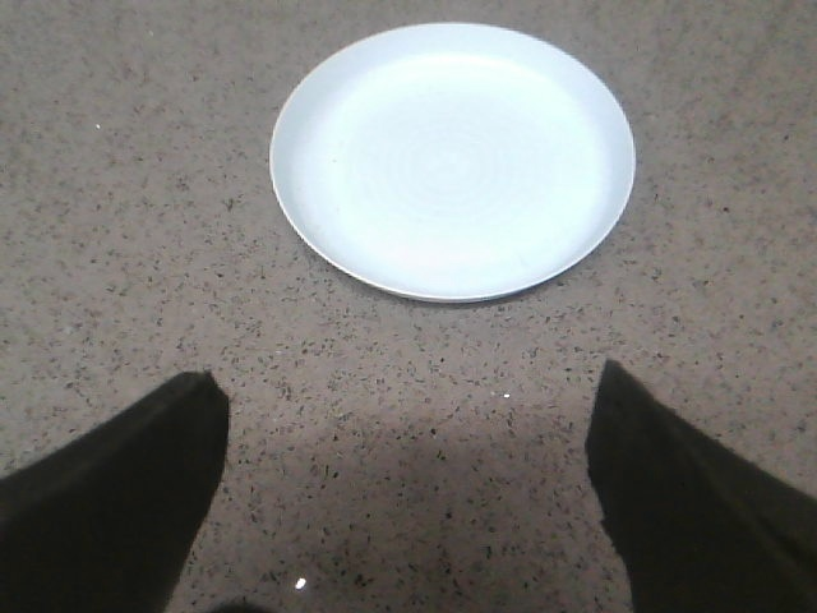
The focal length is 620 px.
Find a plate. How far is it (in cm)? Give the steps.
Pixel: (452, 160)
Endpoints: (269, 162), (635, 162)
Size in the image = 635 - 269 = 366 px
True size ≈ 18.2 cm
Distance = focal length * true size / size in the image = 620 * 18.2 / 366 = 30.8 cm
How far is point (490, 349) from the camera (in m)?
0.282
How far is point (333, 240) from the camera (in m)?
0.307
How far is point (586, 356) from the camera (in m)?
0.278
